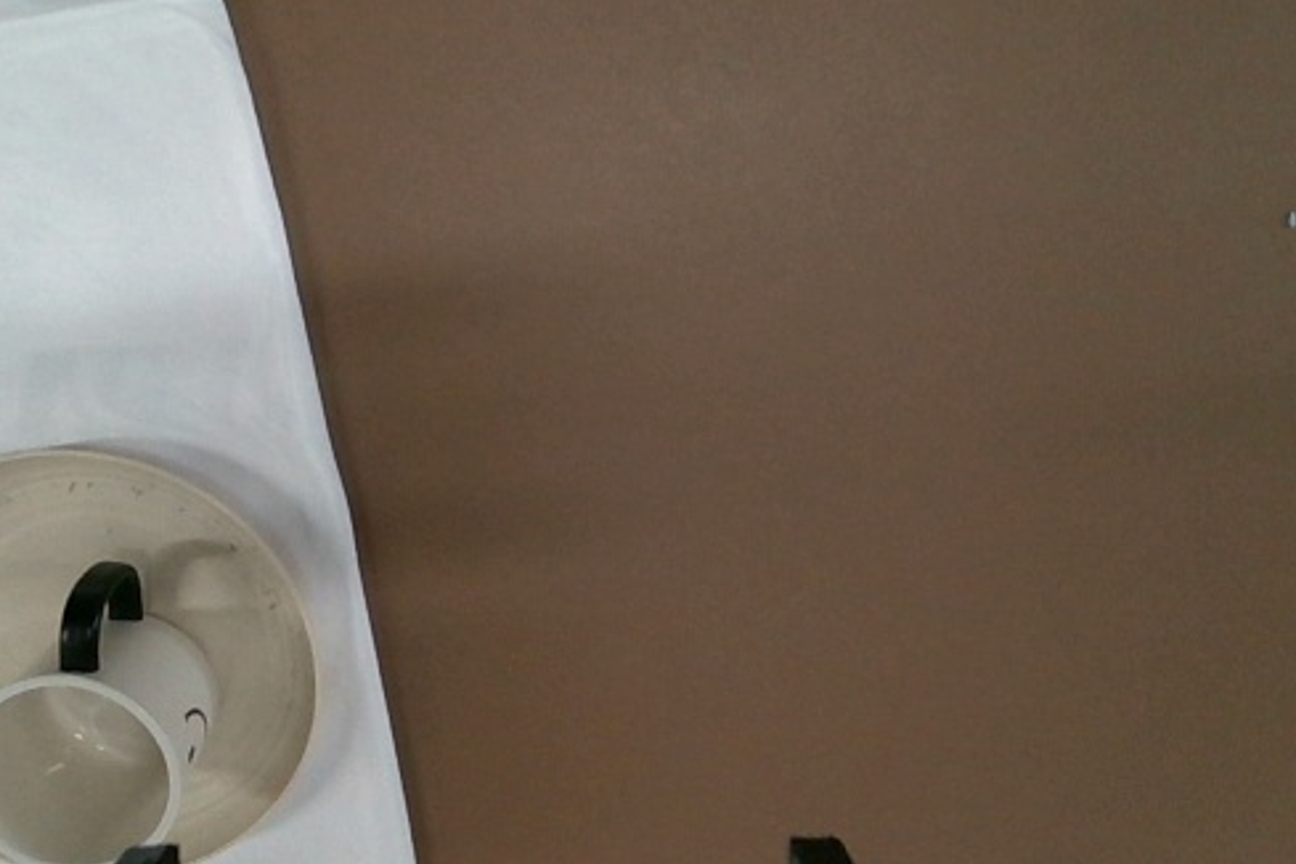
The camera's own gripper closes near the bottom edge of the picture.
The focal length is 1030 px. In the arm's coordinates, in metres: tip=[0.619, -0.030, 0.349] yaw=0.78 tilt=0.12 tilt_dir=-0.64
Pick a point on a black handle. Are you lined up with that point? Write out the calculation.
Black handle: pixel (109, 589)
Spot straight below the gripper: (512, 439)
Error right in the image ~ -0.179 m
Error up in the image ~ -0.053 m
Image right, in the arm's axes = (cos(yaw), sin(yaw)) = (cos(0.78), sin(0.78)) = (0.711, 0.703)
Image up, in the arm's axes = (-sin(yaw), cos(yaw)) = (-0.703, 0.711)
Move = error right * image right + error up * image up = -0.179 * (0.711, 0.703) + (-0.053) * (-0.703, 0.711) = (-0.090, -0.164) m
Goal = tip + move = (0.619, -0.030) + (-0.090, -0.164) = (0.529, -0.194) m
Distance to move = sqrt((-0.090)**2 + (-0.164)**2) = 0.187 m
Lined up (within 0.02 m)? 0.187 >= 0.02, so no
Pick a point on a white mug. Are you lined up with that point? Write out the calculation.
White mug: pixel (75, 759)
Spot straight below the gripper: (512, 439)
Error right in the image ~ -0.228 m
Error up in the image ~ -0.160 m
Image right, in the arm's axes = (cos(yaw), sin(yaw)) = (cos(0.78), sin(0.78)) = (0.711, 0.703)
Image up, in the arm's axes = (-sin(yaw), cos(yaw)) = (-0.703, 0.711)
Move = error right * image right + error up * image up = -0.228 * (0.711, 0.703) + (-0.160) * (-0.703, 0.711) = (-0.050, -0.274) m
Goal = tip + move = (0.619, -0.030) + (-0.050, -0.274) = (0.569, -0.304) m
Distance to move = sqrt((-0.050)**2 + (-0.274)**2) = 0.279 m
Lined up (within 0.02 m)? 0.279 >= 0.02, so no
